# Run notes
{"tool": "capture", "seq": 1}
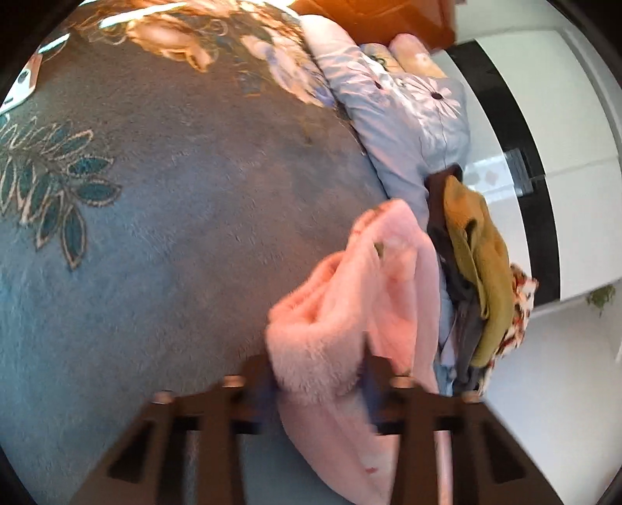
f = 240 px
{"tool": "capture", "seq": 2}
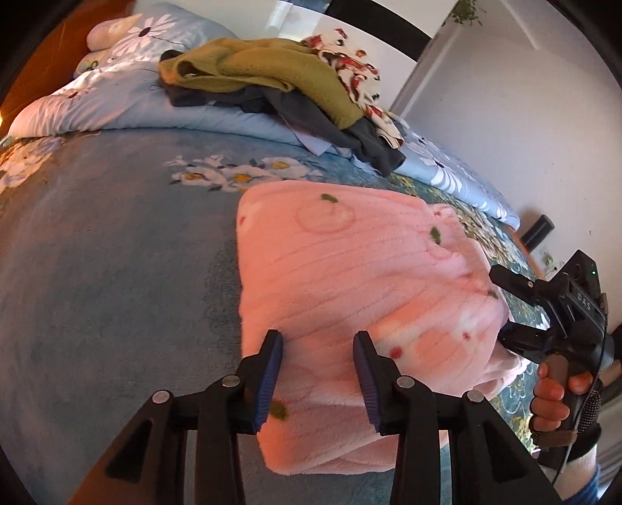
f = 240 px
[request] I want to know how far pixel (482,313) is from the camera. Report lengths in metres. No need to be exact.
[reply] 0.15 meters
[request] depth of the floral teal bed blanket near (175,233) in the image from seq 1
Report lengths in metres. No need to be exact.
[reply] 0.10 meters
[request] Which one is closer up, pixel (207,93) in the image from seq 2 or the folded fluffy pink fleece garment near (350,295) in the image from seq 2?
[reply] the folded fluffy pink fleece garment near (350,295) in the image from seq 2
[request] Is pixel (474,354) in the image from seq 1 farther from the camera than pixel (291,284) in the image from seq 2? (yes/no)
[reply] yes
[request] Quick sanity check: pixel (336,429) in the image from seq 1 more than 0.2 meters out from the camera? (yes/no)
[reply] no
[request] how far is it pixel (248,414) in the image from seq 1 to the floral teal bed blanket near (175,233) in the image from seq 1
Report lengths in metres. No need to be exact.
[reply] 0.09 meters
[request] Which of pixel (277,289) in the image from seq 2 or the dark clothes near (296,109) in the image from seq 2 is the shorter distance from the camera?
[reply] pixel (277,289) in the image from seq 2
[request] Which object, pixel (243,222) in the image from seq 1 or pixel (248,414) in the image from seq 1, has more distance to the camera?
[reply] pixel (243,222) in the image from seq 1
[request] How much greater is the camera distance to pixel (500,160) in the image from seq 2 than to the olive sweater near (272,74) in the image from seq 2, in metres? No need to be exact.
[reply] 1.24 meters
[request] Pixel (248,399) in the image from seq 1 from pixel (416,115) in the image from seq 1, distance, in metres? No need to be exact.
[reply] 0.74 meters
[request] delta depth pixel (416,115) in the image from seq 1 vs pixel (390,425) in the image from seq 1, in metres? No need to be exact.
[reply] 0.46 meters
